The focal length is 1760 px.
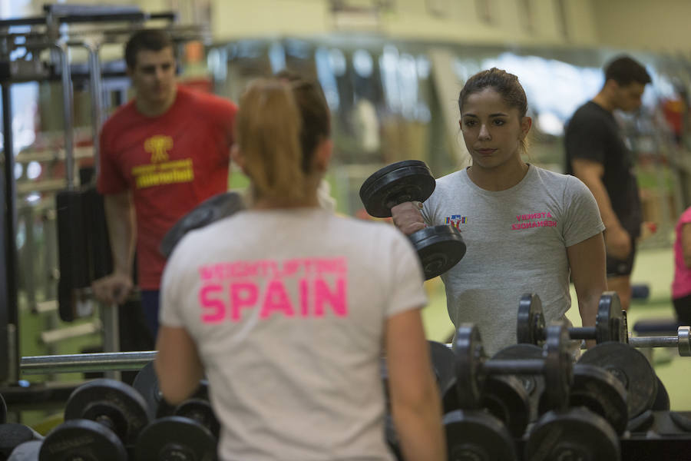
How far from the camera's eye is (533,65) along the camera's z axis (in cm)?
2041

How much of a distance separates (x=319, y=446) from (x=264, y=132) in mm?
458

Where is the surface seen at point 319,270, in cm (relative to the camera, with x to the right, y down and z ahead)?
(-4, 6, 258)

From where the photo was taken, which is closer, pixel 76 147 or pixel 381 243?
pixel 381 243

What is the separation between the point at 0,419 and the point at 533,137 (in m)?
1.77

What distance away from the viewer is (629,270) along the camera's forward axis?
8.04 meters

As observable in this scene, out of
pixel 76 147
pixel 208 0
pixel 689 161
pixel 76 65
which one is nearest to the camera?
pixel 76 65

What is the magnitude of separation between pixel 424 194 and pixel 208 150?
2.34m

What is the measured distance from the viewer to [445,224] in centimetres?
443

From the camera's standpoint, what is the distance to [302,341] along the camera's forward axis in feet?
8.39

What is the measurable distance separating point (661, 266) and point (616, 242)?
10119mm

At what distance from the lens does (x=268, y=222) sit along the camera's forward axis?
2.64 m

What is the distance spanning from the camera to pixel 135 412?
4.21 meters

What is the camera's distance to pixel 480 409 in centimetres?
357

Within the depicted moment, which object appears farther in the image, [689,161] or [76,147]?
[689,161]

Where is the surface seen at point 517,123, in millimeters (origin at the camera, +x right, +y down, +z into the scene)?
(441, -274, 4512)

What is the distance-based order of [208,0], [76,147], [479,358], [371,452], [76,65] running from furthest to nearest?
1. [208,0]
2. [76,147]
3. [76,65]
4. [479,358]
5. [371,452]

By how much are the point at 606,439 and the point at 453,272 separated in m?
1.34

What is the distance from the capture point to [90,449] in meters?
3.95

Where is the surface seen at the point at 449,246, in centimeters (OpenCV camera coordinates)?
(25, 4, 430)

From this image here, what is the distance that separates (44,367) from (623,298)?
369cm

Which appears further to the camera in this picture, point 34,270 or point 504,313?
point 34,270

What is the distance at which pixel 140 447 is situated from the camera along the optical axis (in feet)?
12.9
